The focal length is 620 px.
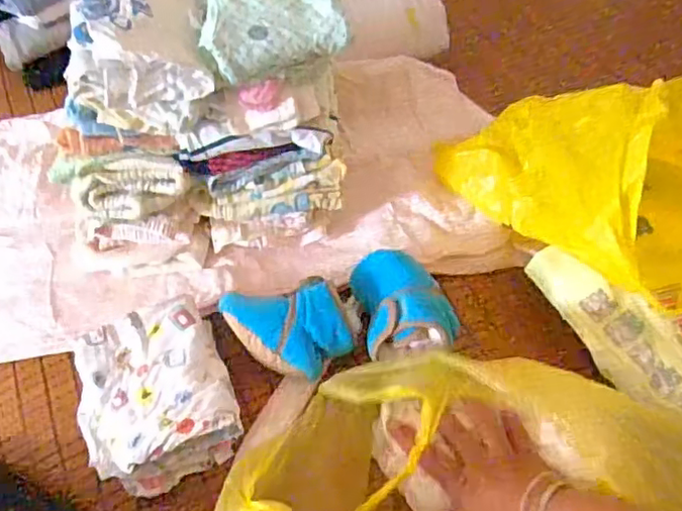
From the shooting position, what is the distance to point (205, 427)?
532 mm

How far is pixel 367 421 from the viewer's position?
0.584m

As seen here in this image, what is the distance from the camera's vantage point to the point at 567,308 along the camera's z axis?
2.115 ft

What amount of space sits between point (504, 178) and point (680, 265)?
0.609 ft

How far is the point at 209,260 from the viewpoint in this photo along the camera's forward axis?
0.703 metres

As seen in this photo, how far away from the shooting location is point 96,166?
586 millimetres

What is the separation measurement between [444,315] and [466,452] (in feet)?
0.442

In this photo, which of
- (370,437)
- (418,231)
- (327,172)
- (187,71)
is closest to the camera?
(187,71)

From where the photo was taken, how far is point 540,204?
26.02 inches

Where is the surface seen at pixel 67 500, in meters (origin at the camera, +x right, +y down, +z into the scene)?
(-0.260, 0.232, 0.567)

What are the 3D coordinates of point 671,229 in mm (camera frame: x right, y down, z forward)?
(332, -27, 662)

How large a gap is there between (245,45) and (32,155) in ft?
1.448

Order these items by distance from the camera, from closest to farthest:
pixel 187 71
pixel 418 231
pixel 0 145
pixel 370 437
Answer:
1. pixel 187 71
2. pixel 370 437
3. pixel 418 231
4. pixel 0 145

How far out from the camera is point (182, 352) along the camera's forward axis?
578 millimetres

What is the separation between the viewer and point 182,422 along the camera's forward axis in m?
0.531

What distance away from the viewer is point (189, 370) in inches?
22.43

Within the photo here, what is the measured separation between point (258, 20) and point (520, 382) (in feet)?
1.355

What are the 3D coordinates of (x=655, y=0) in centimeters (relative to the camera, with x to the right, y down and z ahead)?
(66.0, -54.2, 136.8)

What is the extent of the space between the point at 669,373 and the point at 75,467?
0.559 metres

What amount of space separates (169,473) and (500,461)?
11.55 inches

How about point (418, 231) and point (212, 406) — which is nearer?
point (212, 406)

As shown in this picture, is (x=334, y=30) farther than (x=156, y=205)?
No

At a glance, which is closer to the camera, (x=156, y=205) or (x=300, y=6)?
(x=300, y=6)
